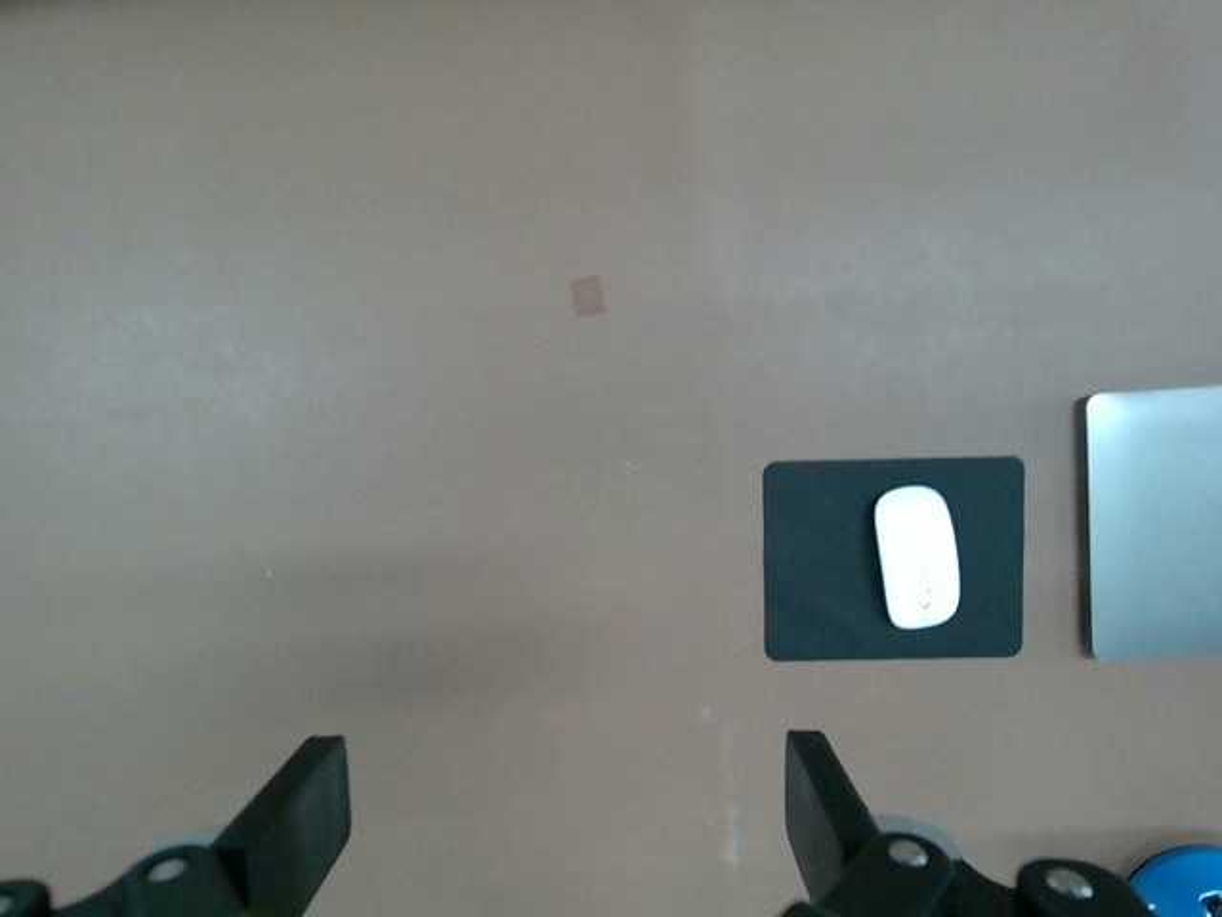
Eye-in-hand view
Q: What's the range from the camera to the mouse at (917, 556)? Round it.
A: The depth is 57 centimetres.
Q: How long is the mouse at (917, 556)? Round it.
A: That's around 11 centimetres.
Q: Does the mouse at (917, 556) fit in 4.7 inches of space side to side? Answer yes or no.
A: Yes.
